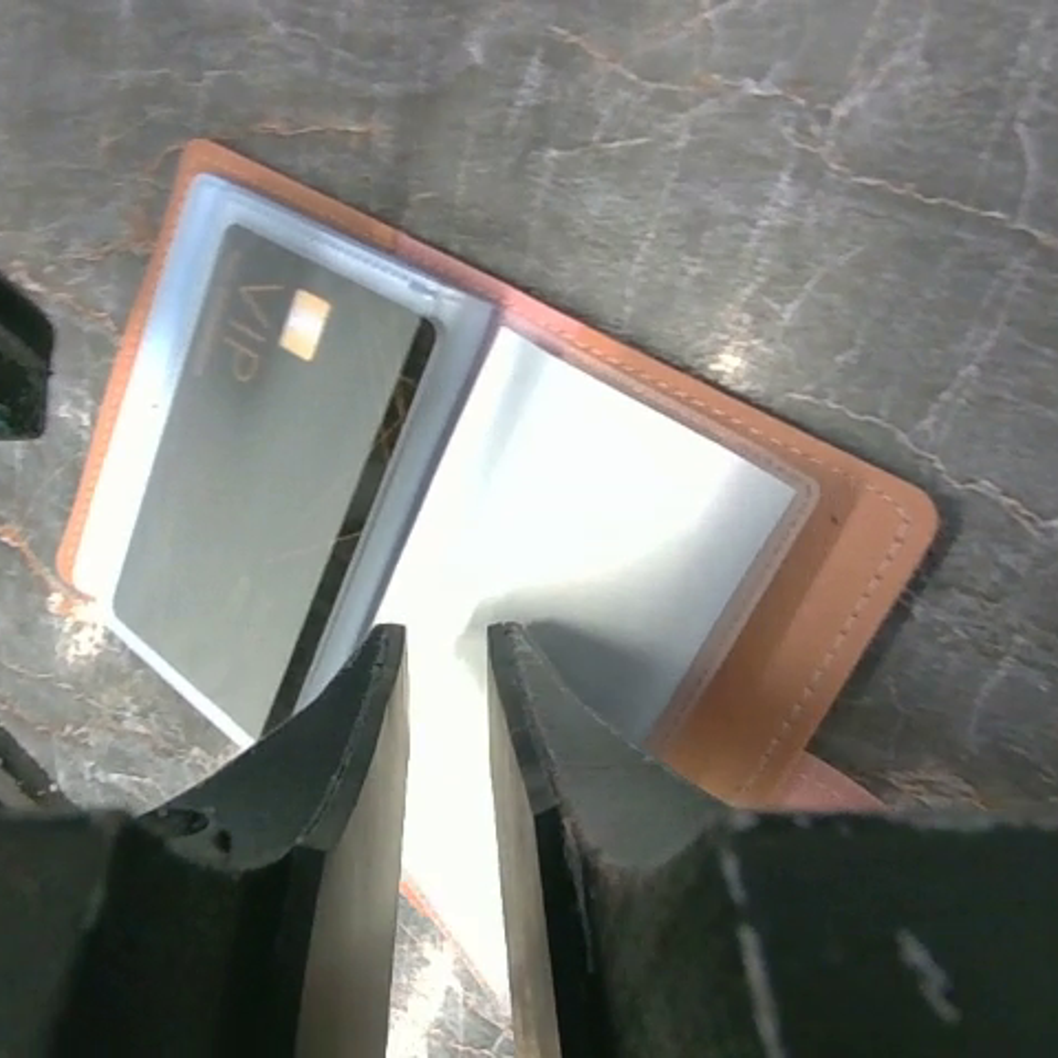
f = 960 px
If the brown folding card holder at (730, 737) stays put, which way does the thin dark grey credit card go to reach it, right or left?
[1] right
[2] left
[1] right
With respect to the thin dark grey credit card, does the brown folding card holder at (730, 737) appear down or up in the frame?
[1] up
[2] down
[2] down
